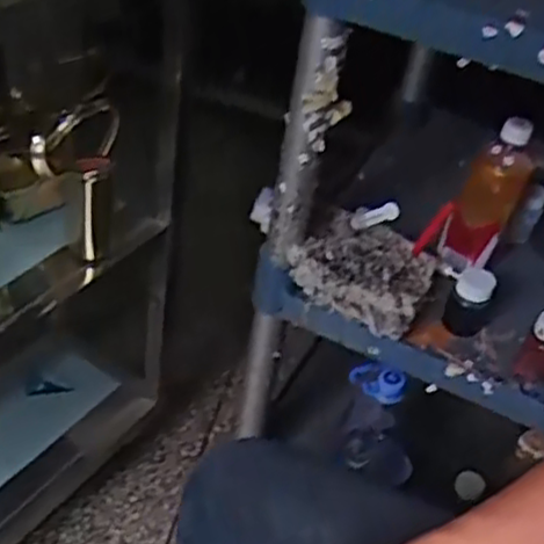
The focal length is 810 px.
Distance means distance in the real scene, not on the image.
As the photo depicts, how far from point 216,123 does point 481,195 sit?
2.182ft

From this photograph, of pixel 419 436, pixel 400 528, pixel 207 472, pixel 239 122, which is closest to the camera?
pixel 400 528

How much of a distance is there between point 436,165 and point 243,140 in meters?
0.48

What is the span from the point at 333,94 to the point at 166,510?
742mm

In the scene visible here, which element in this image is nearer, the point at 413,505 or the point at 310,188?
the point at 413,505

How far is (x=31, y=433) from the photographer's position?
115.8 cm

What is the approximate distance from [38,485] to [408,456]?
0.52 m

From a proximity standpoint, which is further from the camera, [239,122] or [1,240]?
[239,122]

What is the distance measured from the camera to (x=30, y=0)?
28.54 inches

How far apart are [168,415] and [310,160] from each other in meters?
0.68

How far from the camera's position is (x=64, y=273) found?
3.086 ft

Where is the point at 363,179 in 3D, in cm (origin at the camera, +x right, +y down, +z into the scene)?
(12.6, -12.7, 114.4)

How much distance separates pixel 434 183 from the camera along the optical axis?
123.5 centimetres

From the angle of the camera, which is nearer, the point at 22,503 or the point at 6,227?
the point at 6,227

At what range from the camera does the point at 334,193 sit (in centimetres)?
109.9

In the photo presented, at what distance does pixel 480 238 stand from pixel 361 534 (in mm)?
422

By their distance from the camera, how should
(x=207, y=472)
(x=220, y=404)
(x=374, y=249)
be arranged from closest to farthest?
(x=207, y=472)
(x=374, y=249)
(x=220, y=404)

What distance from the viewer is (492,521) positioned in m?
0.51

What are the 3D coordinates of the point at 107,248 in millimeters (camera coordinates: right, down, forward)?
(-196, -28, 959)

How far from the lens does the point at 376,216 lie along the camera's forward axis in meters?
0.82

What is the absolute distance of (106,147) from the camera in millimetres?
913

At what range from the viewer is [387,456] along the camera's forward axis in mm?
1027

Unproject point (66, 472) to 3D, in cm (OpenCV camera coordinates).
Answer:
(-29.8, 29.1, 114.9)
